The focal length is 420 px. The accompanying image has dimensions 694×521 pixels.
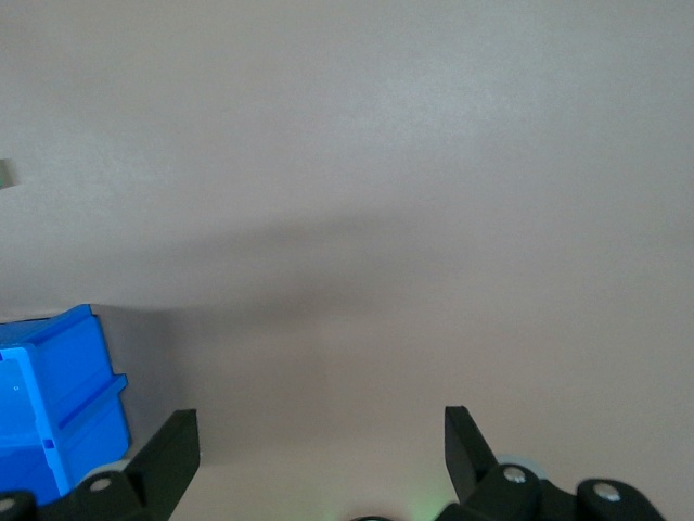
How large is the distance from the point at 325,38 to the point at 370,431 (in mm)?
549

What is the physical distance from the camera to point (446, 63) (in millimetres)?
504

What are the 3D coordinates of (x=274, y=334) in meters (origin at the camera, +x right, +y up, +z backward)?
(-0.108, -0.105, -0.609)

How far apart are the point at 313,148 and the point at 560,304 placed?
0.392 m

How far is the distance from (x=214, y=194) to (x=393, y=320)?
300mm

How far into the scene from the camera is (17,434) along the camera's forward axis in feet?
2.218

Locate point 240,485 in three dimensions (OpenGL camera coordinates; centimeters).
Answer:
(-17.9, -36.5, -68.1)

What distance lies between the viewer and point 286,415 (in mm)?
642

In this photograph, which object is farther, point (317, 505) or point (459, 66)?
point (317, 505)

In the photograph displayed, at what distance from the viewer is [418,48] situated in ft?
1.647

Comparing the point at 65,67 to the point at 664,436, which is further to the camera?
the point at 664,436

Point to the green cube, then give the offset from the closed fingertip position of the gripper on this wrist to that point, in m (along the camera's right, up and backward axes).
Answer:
(1, 178), offset (-0.470, 0.175, -0.411)

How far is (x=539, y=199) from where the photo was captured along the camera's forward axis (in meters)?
0.537

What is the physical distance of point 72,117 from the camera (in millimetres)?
549

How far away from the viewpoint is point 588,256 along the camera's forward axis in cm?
55.2

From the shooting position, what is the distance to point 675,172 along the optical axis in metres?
0.518

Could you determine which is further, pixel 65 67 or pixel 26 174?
pixel 26 174

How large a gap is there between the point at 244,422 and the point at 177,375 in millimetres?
127
